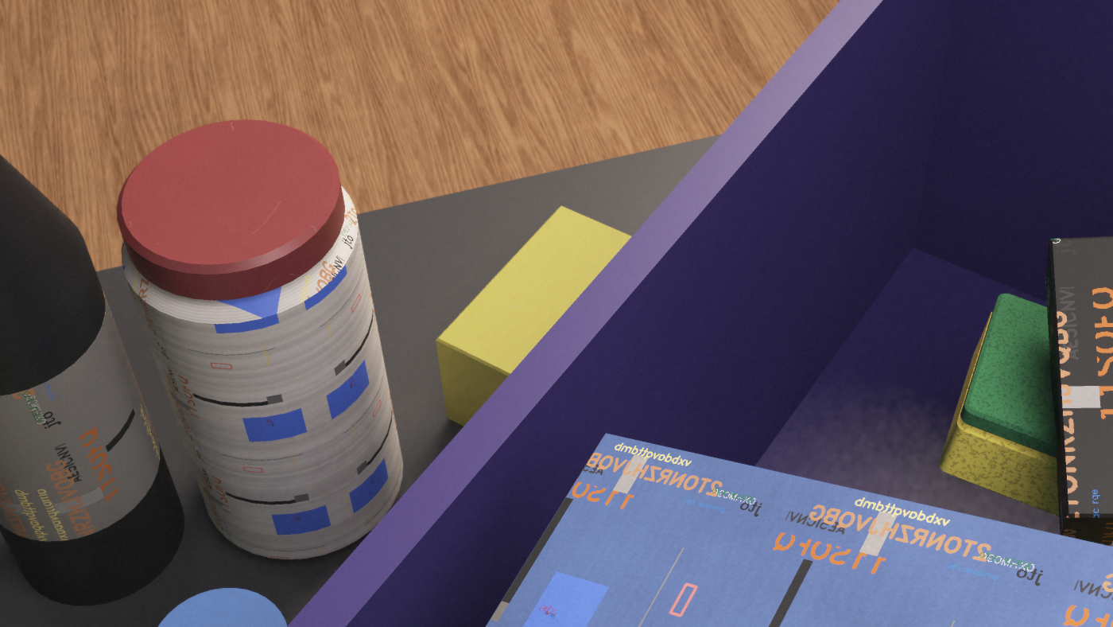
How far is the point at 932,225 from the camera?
64.3 centimetres

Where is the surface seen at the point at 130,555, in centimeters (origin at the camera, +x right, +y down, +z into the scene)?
(-14.6, 8.3, 55.2)

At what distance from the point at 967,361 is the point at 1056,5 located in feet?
0.468

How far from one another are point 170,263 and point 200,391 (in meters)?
0.053

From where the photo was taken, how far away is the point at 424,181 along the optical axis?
1585mm

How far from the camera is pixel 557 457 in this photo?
42.1cm

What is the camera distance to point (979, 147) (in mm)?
603

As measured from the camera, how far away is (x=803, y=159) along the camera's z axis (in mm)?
494

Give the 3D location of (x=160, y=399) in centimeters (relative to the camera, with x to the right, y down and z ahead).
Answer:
(-15.4, 3.3, 62.4)

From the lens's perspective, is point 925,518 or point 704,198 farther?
point 704,198

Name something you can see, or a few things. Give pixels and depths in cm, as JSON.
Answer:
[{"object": "jar", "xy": [264, 333], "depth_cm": 47.8}]

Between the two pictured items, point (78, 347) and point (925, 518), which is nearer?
point (925, 518)

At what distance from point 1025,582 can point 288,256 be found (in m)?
0.244

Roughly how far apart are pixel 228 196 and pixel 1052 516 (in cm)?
30.5

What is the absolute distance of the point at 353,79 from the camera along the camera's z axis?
1.697m

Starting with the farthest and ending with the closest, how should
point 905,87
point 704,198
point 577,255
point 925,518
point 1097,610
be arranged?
point 577,255 > point 905,87 > point 704,198 > point 925,518 > point 1097,610

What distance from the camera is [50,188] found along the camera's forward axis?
5.254ft

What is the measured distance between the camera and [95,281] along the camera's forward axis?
0.491m
